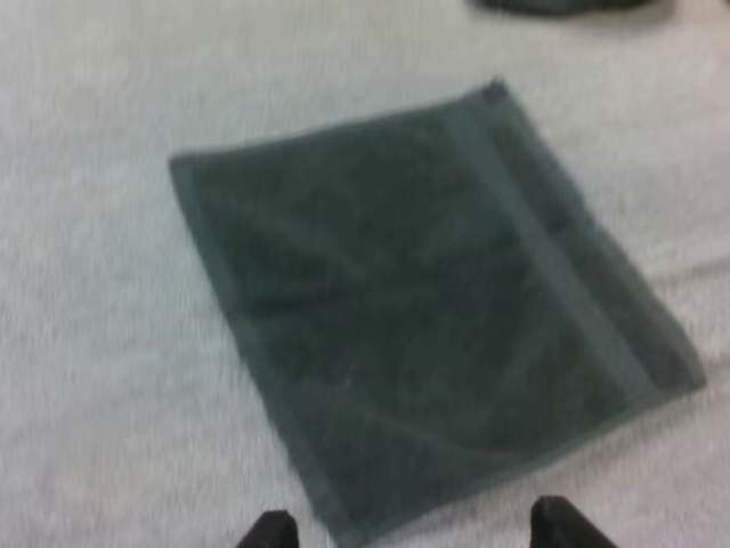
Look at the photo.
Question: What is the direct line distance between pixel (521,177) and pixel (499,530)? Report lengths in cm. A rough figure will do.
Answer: Approx. 25 centimetres

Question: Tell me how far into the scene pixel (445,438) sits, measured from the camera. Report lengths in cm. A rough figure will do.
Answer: Approx. 39 centimetres

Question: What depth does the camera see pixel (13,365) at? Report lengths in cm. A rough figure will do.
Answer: Approx. 36 centimetres

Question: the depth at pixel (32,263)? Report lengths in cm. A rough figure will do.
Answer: Approx. 39 centimetres

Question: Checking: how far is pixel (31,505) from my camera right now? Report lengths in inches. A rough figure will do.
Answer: Approx. 13 inches

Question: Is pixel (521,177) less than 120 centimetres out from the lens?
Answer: Yes

